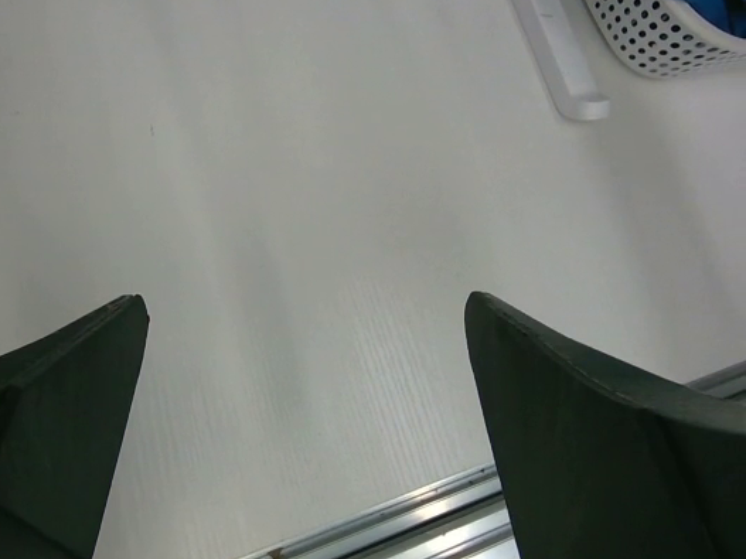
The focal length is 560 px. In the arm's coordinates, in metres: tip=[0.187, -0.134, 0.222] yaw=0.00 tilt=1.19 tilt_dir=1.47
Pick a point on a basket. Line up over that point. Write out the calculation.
Basket: at (658, 37)
Going straight down, the gripper lands at: (225, 365)
Offset right in the image ≈ 0.329 m
Offset up in the image ≈ 0.259 m
Image right, in the arm's axes = (cos(yaw), sin(yaw)) = (cos(0.00), sin(0.00)) = (1.000, 0.000)
Image up, in the arm's axes = (-sin(yaw), cos(yaw)) = (0.000, 1.000)
Move = offset right × image right + offset up × image up = 0.329 × (1.000, 0.000) + 0.259 × (0.000, 1.000) = (0.329, 0.259) m
Goal = tip + move = (0.187, -0.134) + (0.329, 0.259) = (0.516, 0.125) m
Distance to move = √(0.329² + 0.259²) = 0.419 m
Lined up already (within 0.02 m)? 0.419 ≥ 0.02, so no
